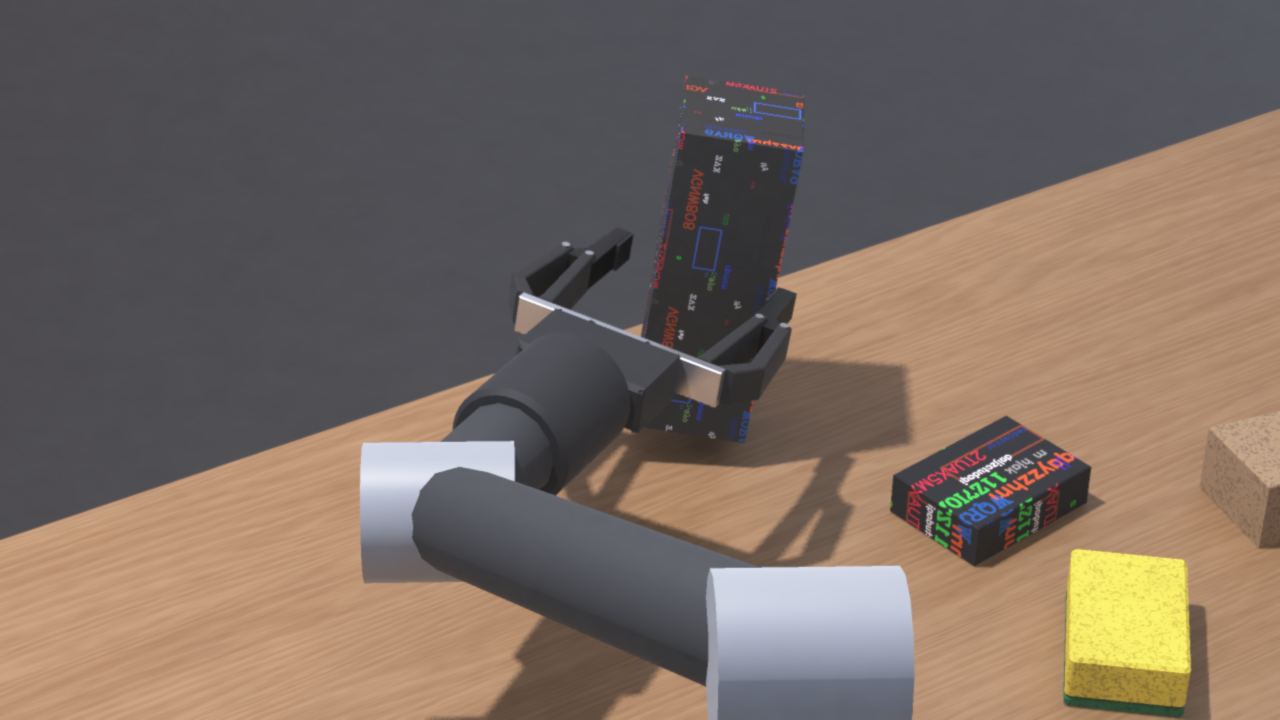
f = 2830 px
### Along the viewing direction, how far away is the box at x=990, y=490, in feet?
5.2 feet.

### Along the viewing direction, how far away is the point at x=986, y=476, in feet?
5.3 feet.

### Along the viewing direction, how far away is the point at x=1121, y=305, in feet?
6.0 feet.

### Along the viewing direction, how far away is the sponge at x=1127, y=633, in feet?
4.9 feet.

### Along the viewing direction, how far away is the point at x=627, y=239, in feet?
5.3 feet.

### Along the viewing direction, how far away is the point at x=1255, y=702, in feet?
4.9 feet.

